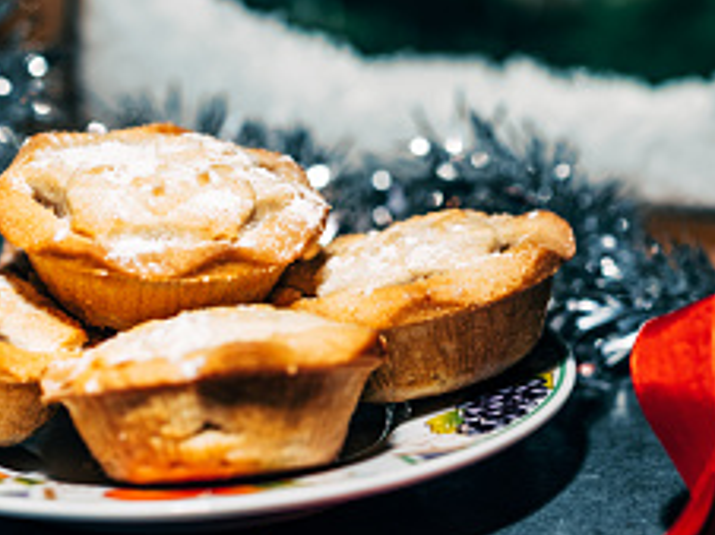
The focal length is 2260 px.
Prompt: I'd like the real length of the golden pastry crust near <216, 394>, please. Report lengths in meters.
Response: Roughly 0.070 meters at its longest.

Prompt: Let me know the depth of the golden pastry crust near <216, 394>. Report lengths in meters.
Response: Its depth is about 0.476 meters.

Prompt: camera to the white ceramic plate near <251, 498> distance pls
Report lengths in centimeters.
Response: It's about 47.4 centimeters away.

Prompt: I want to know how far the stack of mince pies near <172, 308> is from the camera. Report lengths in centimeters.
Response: 52.1 centimeters or so.

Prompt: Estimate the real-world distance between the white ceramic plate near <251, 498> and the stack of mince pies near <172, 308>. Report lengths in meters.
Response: Around 0.064 meters, point to point.

